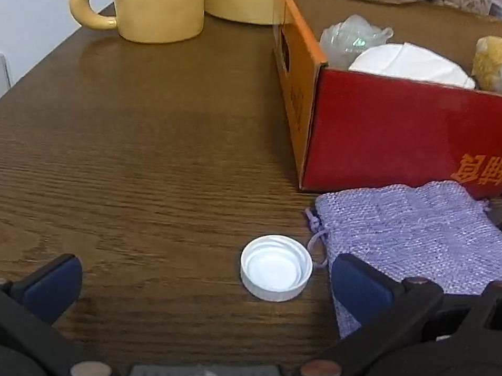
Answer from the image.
Q: So the gripper opens to 1 cm. Is the white plastic screw cap at 276,268 too wide for it? Yes or no?
A: Yes
Q: Which way along the image's horizontal axis does the lilac woven drawstring pouch need to go to meet the white plastic screw cap at 276,268? Reply with left or right.
A: left
